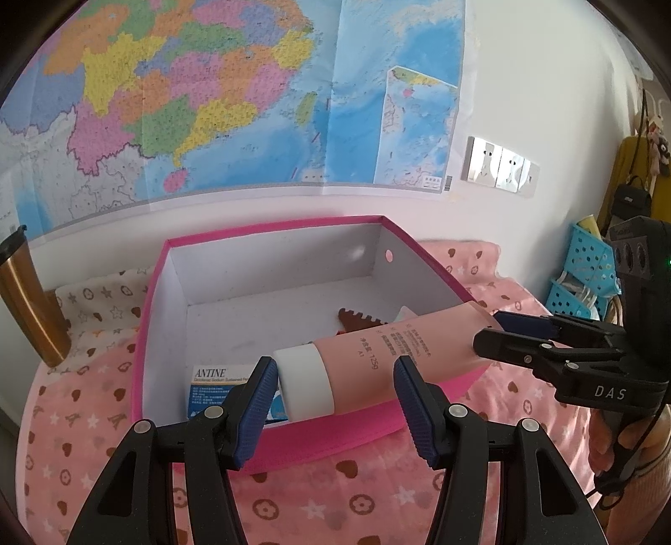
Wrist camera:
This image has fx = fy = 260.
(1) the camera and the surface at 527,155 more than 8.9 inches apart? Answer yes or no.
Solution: Yes
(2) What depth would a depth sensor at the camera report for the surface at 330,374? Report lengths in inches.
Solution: 4.7 inches from the camera.
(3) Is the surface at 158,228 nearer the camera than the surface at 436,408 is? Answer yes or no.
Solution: No
